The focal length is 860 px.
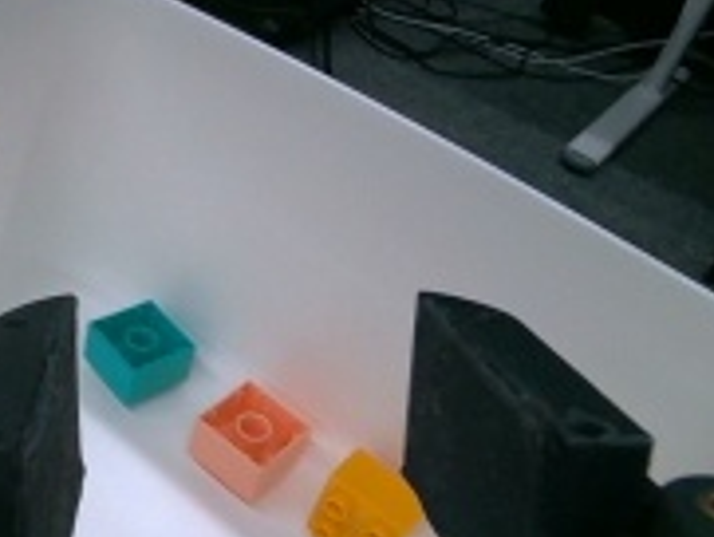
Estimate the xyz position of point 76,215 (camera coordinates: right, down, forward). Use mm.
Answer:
(-111, -21, 327)

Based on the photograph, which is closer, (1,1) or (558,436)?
(558,436)

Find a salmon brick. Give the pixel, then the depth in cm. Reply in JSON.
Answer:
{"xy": [250, 436], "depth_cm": 31.0}

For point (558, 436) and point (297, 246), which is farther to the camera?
point (297, 246)

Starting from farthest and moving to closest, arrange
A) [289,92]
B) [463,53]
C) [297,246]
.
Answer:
[463,53] → [297,246] → [289,92]

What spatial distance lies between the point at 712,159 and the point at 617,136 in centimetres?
22.9

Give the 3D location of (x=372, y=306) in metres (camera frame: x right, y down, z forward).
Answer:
(0.004, 0.012, 0.288)

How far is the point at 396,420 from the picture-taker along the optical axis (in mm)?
304

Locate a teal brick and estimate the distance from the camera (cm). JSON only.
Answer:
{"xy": [140, 353], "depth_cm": 31.9}

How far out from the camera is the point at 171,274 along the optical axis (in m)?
0.332

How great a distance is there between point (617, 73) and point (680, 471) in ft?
6.446

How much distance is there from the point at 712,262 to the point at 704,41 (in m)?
0.683

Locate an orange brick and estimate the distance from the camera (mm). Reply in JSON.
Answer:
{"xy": [364, 515], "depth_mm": 288}

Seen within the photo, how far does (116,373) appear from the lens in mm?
320

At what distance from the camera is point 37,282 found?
34.0 centimetres

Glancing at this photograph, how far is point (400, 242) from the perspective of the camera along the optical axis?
0.270m

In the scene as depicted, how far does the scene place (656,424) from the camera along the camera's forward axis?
0.244m

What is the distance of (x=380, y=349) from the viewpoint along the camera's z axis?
0.966 ft

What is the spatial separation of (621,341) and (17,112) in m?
0.207

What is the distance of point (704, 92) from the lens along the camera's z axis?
82.96 inches
